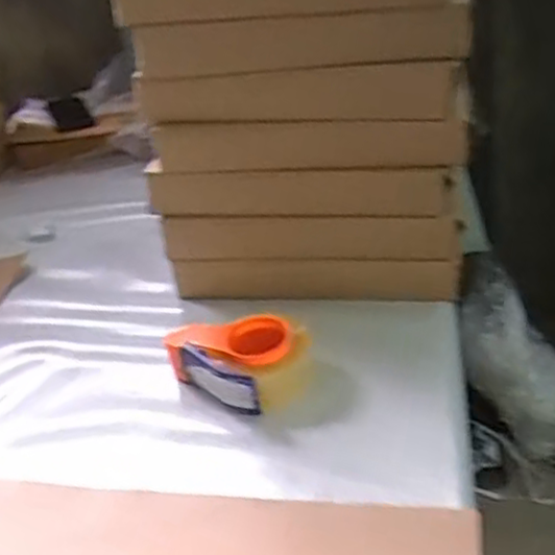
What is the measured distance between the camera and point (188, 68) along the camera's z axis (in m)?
0.911

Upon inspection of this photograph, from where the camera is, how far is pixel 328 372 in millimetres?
868

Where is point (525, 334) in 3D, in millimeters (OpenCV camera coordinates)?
(584, 134, 1763)

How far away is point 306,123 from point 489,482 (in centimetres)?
123.5

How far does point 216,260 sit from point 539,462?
1.186 m

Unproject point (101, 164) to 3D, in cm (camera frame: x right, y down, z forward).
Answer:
(-36.1, -23.3, 154.6)

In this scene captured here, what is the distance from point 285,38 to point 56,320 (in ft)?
1.645

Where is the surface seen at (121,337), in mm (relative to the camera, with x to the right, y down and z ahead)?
(-208, 80, 1012)

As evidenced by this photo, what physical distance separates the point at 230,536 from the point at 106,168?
3.342 feet

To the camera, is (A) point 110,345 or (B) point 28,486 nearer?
(B) point 28,486

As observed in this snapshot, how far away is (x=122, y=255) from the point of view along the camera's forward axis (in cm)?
129.6

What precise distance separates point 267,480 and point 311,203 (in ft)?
1.206

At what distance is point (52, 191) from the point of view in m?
1.402

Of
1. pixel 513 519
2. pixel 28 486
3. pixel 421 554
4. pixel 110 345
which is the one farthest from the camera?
pixel 513 519

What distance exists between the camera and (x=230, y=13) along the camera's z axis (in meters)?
0.861

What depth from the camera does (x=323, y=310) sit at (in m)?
0.977

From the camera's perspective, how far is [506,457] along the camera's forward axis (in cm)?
184.4

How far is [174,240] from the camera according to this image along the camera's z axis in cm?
104.3

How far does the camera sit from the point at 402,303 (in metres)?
1.008

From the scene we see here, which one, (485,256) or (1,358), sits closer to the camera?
(1,358)

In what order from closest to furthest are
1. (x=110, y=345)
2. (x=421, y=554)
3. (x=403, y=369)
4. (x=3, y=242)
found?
(x=421, y=554) < (x=403, y=369) < (x=110, y=345) < (x=3, y=242)

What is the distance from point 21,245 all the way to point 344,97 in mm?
685

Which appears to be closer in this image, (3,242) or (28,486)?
(28,486)
